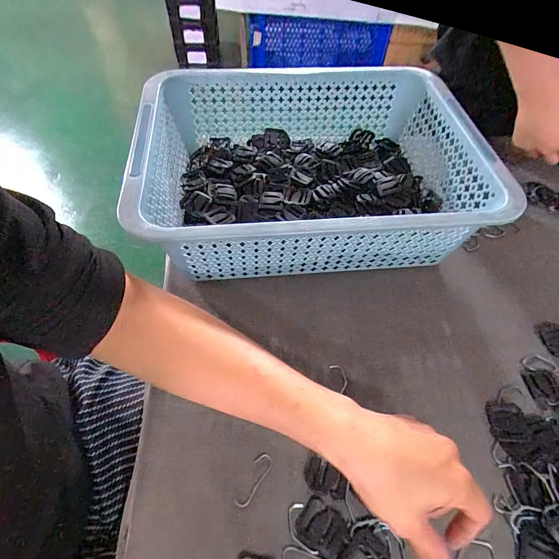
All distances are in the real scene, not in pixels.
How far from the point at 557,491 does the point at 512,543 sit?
58 millimetres

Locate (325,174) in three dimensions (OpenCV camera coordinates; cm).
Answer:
(6.3, -14.2, 45.9)

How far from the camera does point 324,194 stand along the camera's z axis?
0.44m

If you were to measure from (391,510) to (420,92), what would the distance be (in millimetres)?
493

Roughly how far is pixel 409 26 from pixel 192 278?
7.255 ft

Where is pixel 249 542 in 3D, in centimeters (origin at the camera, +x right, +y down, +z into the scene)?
(-2.4, 21.1, 27.1)

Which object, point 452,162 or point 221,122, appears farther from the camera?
point 221,122

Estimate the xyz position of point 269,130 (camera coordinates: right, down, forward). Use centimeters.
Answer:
(-1.5, -22.3, 50.7)

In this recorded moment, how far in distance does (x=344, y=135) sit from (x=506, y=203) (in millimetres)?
283

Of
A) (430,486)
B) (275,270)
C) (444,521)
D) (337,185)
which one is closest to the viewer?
(430,486)

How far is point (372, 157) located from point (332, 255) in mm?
208

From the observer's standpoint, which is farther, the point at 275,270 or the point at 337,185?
the point at 337,185

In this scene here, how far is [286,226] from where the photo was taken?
0.987 ft

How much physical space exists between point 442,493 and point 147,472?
237 mm

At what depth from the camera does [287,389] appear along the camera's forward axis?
0.24 m

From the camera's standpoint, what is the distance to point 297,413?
0.23 metres

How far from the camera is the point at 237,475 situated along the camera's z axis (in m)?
0.29

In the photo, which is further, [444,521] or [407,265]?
[407,265]

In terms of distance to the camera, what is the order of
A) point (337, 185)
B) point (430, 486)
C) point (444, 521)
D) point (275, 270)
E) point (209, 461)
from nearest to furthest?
point (430, 486), point (444, 521), point (209, 461), point (275, 270), point (337, 185)

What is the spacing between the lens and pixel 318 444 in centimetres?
23.3

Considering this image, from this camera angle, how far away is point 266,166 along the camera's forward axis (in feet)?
1.56

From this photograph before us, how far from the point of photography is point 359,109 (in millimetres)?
503

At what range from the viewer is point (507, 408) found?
334 mm
